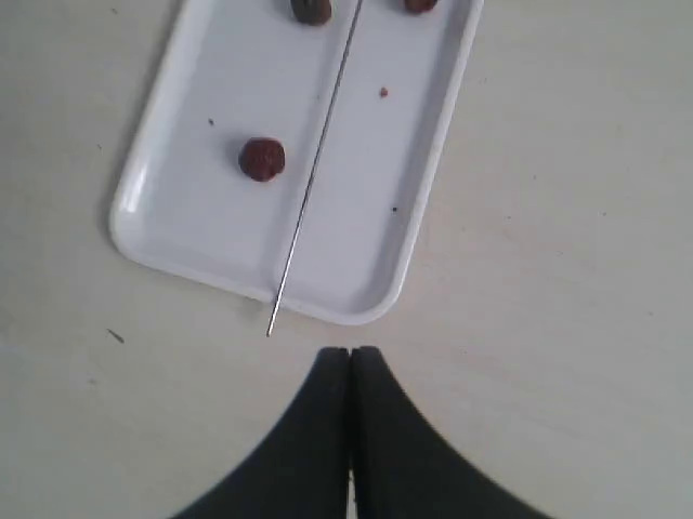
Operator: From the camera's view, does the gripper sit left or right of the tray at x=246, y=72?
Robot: right
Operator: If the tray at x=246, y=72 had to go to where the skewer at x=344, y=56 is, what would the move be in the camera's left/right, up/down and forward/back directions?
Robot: 6.4cm right / 0.6cm up / 1.4cm back
